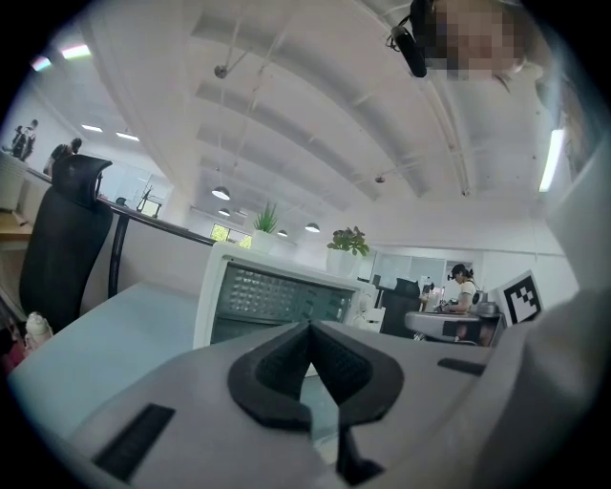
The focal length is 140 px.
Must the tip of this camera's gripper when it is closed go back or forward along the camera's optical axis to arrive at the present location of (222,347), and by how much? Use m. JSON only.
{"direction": "back", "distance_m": 0.049}

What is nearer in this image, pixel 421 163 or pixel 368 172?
pixel 421 163

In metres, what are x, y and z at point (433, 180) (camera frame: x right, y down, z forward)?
(2.881, -1.553, 2.485)

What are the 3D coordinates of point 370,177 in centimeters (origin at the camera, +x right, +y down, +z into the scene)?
(162.6, -184.6, 330.9)

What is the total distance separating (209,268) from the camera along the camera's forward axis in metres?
0.193

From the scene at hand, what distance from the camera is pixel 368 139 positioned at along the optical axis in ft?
7.596

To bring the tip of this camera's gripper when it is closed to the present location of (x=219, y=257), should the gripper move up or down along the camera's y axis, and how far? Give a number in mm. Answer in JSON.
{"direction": "up", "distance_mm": 40}

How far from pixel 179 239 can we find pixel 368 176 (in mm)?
3983

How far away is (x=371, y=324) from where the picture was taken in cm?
102.8

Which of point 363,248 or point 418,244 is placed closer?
point 363,248

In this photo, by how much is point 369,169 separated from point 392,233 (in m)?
1.810

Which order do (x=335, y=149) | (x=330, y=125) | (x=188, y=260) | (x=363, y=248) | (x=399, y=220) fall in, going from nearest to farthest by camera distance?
(x=363, y=248) → (x=188, y=260) → (x=330, y=125) → (x=335, y=149) → (x=399, y=220)

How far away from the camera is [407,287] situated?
128.8cm

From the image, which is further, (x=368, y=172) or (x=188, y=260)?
(x=368, y=172)

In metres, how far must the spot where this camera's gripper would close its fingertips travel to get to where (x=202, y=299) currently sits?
0.188

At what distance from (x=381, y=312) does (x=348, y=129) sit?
9.994ft

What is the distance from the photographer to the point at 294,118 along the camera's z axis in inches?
89.91

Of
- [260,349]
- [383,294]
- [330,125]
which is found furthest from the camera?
[330,125]

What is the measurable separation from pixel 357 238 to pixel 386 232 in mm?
4029

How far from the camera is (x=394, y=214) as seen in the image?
368.8 cm

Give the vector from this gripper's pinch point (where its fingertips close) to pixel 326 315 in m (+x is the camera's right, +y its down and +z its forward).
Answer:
(0.051, 0.151, 0.306)

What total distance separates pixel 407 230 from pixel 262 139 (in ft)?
13.912

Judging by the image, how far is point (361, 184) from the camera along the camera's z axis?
12.394ft

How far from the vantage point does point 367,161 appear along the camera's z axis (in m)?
2.907

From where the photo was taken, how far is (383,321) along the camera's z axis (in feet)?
3.794

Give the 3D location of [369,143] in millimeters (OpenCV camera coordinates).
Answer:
(1251, -2116, 2387)

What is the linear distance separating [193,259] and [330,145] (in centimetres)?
341.2
